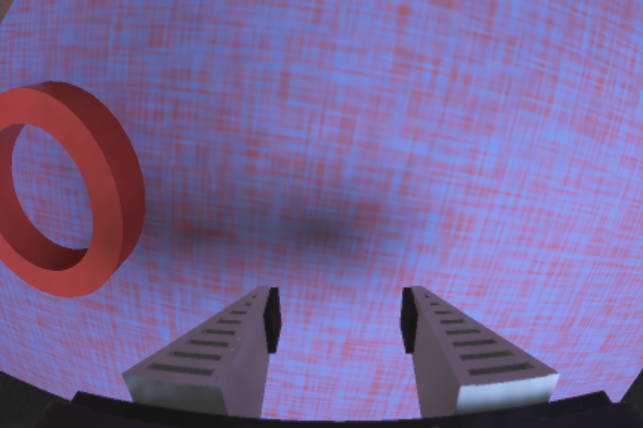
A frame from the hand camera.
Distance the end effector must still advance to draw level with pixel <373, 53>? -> 2in.
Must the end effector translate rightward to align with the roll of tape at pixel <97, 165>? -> No.
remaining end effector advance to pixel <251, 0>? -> 2in.
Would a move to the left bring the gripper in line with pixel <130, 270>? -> Yes.
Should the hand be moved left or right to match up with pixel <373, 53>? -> Right.
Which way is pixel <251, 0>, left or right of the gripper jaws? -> Left.
